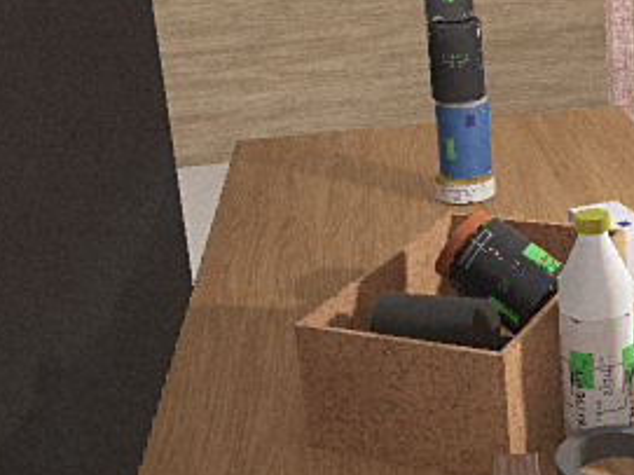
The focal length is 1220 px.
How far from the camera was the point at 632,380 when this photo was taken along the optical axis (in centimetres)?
104.3

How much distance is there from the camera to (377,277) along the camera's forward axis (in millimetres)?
1183

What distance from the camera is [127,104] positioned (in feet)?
5.87

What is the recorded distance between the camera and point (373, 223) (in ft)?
5.45

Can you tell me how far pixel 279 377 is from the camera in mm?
1259

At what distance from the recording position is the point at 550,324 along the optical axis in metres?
1.05

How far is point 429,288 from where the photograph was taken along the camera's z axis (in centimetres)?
127.8
